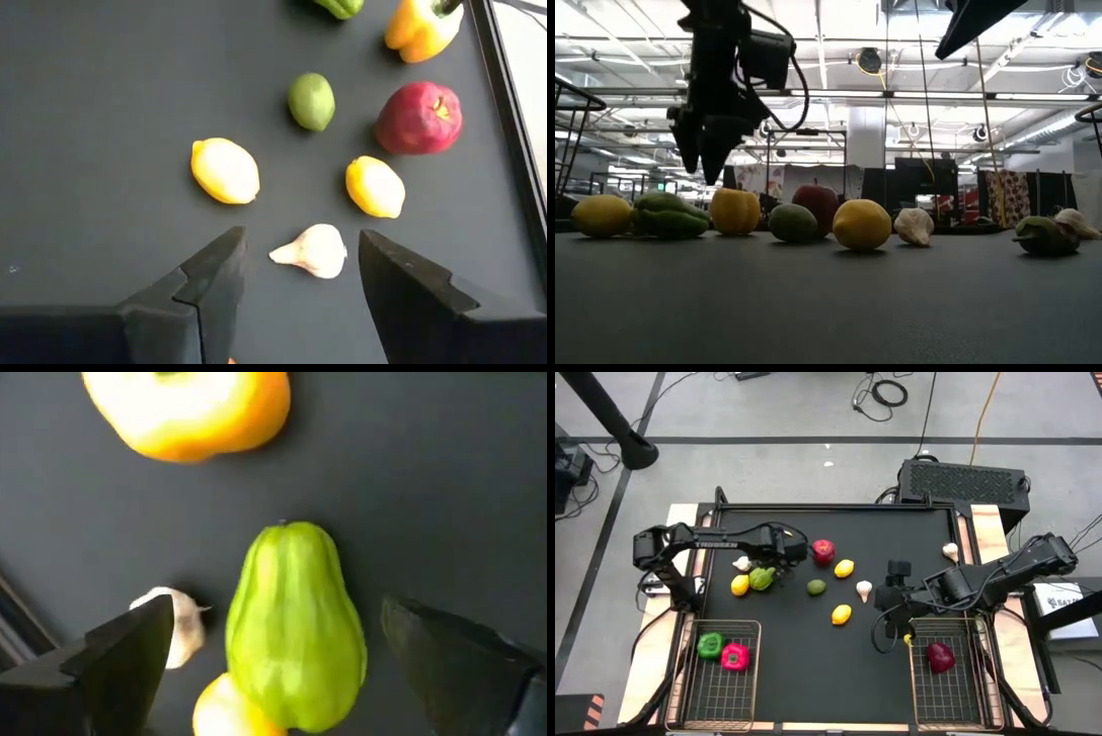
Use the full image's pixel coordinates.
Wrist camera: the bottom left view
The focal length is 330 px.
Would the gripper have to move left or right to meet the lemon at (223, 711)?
left
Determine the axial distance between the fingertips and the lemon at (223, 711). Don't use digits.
five centimetres
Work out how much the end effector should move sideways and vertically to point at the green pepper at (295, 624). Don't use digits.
right one centimetre; down two centimetres
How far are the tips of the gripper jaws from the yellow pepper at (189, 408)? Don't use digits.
eight centimetres
